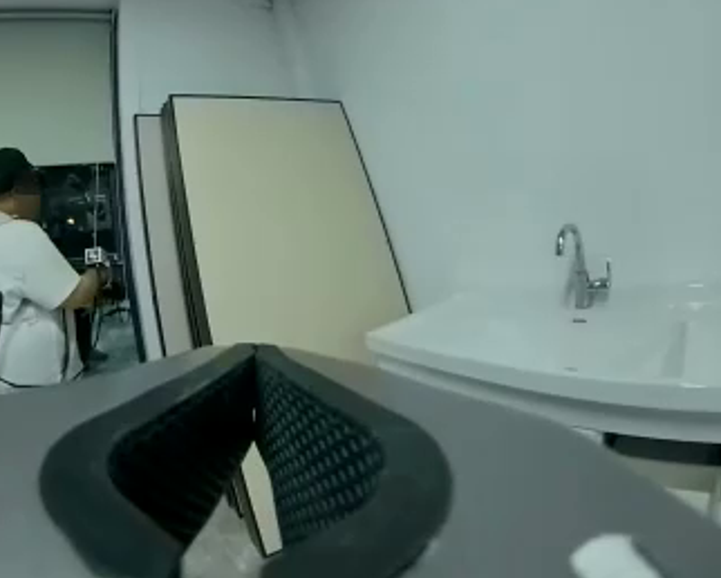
Prompt: Check whether the distance from the camera to the surface at (x=191, y=281) exceeds 70 centimetres.
1. Yes 2. No
Response: 1. Yes

Prompt: Which is nearer to the camera, would you say: the surface at (x=417, y=254) or the surface at (x=531, y=142)?
1. the surface at (x=417, y=254) 2. the surface at (x=531, y=142)
Response: 2. the surface at (x=531, y=142)

Prompt: Which one is less deep in the scene, the surface at (x=410, y=366) or the surface at (x=350, y=97)?
1. the surface at (x=410, y=366) 2. the surface at (x=350, y=97)
Response: 1. the surface at (x=410, y=366)

Prompt: From the camera, how far is the surface at (x=296, y=301)?
1. 133 centimetres 2. 79 centimetres
Response: 1. 133 centimetres

